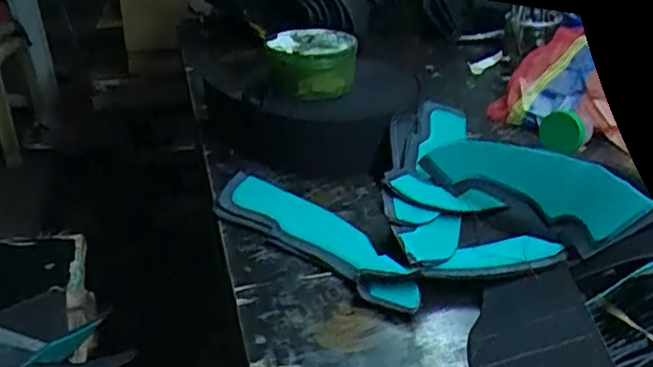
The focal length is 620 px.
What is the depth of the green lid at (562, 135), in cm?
68.6
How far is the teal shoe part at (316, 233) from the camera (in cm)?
56.4
